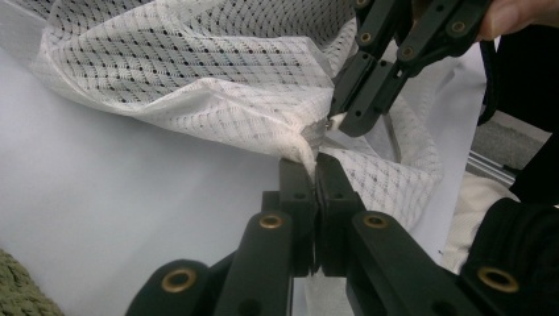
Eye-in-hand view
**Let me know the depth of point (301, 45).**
around 151 millimeters

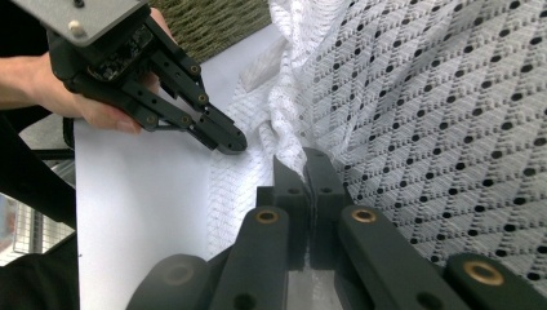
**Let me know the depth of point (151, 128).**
around 199 millimeters

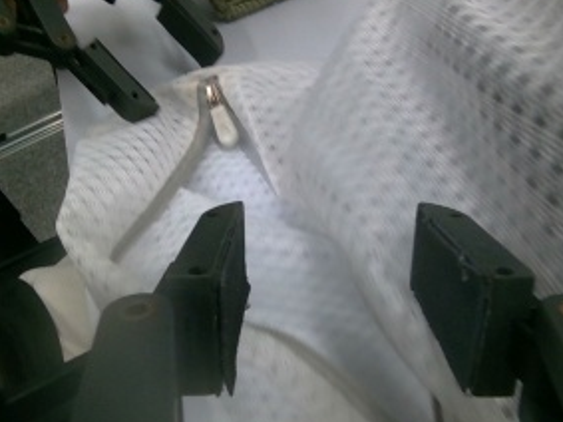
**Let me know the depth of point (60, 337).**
around 292 millimeters

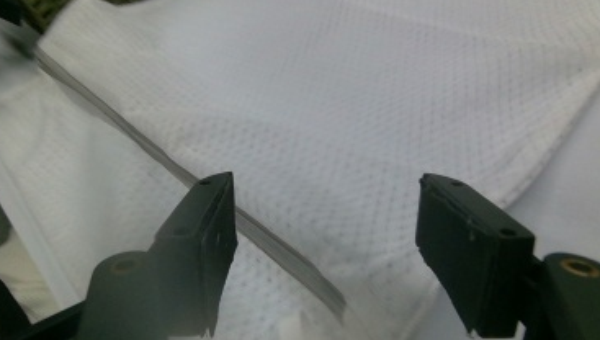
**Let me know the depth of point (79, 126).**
around 277 millimeters

